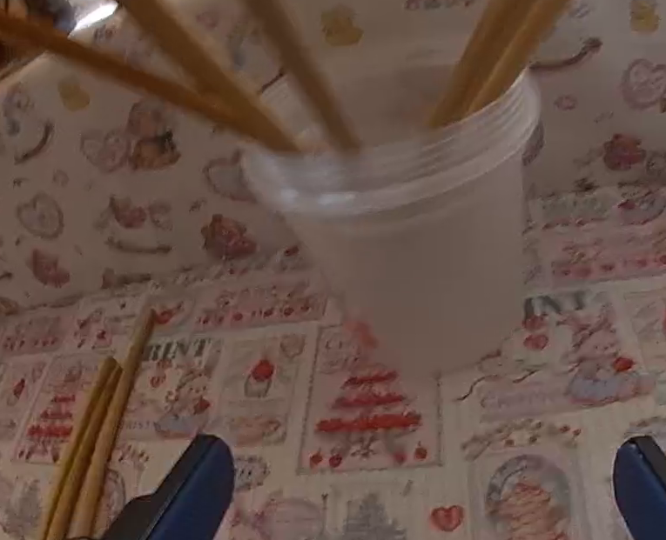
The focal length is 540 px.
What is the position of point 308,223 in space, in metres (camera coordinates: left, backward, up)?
(0.007, -0.155, 0.013)

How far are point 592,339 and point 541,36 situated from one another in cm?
12.5

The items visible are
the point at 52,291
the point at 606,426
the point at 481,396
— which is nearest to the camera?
the point at 606,426

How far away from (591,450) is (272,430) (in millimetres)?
121

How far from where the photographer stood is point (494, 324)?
7.53 inches

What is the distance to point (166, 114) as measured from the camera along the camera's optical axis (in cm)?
24.0

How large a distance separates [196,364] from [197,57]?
0.551ft

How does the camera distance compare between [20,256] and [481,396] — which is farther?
[20,256]

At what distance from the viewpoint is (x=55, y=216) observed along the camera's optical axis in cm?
28.4

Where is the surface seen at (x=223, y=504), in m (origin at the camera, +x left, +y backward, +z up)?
(0.025, -0.106, -0.050)

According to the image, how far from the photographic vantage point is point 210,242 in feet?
0.962

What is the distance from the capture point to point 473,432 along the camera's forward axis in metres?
0.177

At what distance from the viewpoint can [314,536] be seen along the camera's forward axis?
16.7cm

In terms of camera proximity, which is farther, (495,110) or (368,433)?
(368,433)

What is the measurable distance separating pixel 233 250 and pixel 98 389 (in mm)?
106

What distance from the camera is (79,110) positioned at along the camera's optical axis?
23.7 centimetres

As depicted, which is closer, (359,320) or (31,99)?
(359,320)

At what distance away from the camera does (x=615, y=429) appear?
0.157 meters

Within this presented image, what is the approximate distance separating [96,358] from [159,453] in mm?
90

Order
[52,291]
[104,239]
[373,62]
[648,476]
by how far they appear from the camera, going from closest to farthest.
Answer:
[648,476]
[373,62]
[104,239]
[52,291]

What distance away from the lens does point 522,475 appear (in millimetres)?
158

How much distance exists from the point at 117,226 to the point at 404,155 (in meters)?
0.212

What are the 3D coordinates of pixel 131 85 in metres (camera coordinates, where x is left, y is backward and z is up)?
(0.058, -0.137, 0.051)
